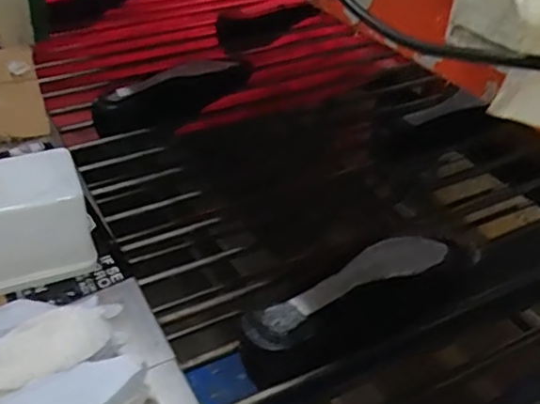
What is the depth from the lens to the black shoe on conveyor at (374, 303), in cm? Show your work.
Opposite edges: (244, 367), (465, 247)
Physical span across the line of sight ≈ 26.5 cm
Span in pixels = √((465 - 244)² + (367 - 247)²) = 251 px
Focal length ≈ 610 px
Distance = focal length · physical span / span in pixels = 610 · 26.5 / 251 = 64.4 cm
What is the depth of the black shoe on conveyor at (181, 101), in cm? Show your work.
Opposite edges: (93, 123), (251, 66)
Physical span across the line of sight ≈ 28.6 cm
Span in pixels = √((251 - 93)² + (123 - 66)²) = 168 px
Distance = focal length · physical span / span in pixels = 610 · 28.6 / 168 = 103.8 cm
